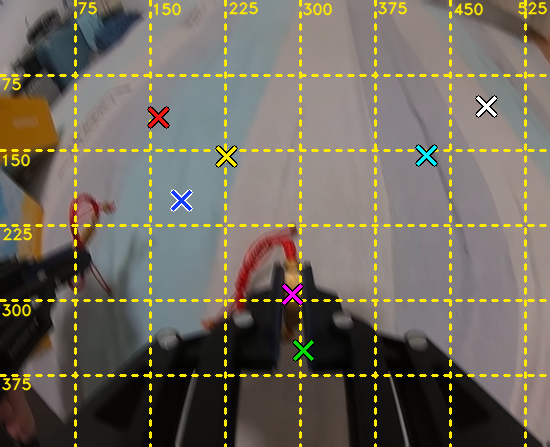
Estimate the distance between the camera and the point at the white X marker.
0.265 m.
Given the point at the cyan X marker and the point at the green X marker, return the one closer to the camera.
The point at the green X marker.
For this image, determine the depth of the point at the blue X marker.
0.229 m.
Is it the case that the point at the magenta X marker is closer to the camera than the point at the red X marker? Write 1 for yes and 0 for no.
1
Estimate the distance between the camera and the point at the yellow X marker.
0.250 m.
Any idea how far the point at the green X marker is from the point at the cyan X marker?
0.232 m.
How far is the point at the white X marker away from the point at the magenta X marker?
0.464 m.
